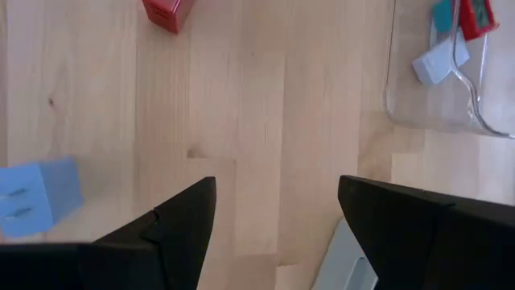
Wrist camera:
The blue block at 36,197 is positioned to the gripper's left.
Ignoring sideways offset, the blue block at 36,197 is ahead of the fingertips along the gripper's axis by 5.1 cm.
